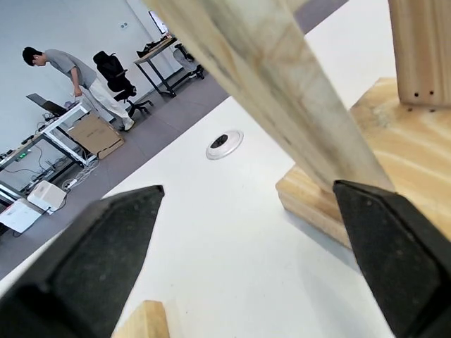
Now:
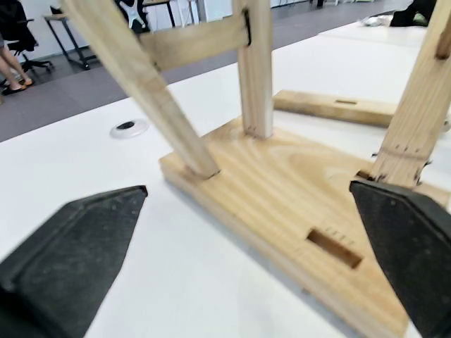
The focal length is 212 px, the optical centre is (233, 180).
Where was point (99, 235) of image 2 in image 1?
on the gripper
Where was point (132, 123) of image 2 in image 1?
[226, 136]
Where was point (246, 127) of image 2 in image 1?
[408, 94]
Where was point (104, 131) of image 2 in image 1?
[200, 152]
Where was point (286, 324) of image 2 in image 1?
out of view
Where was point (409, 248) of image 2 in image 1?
on the gripper
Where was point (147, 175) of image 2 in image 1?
[260, 202]
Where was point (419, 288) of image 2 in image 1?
on the gripper
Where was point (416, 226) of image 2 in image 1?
on the gripper
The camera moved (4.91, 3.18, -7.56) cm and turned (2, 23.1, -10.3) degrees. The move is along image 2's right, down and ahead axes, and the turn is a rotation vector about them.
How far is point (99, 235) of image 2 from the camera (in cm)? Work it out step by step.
Same point in image 1: it moves with the camera, so can't triangulate
Depth ≈ 6.7 cm
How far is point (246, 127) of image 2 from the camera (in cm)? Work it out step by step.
Same point in image 1: (408, 94)
Lens distortion: small
With the camera's turn undone = (408, 94) rotated by (-2, -23.1, 10.3) degrees = (303, 138)
Shift in x = 303 - 246 = 57 px
Pixels from centre = 303 - 233 = 70 px
Depth = (focal length × move right - pixels from centre × move ahead) / shift = (212 × 4.91 - 70 × (-7.56)) / 57 = (1040.92 - (-529.2)) / 57 = 1570.12 / 57 = 27.5 cm
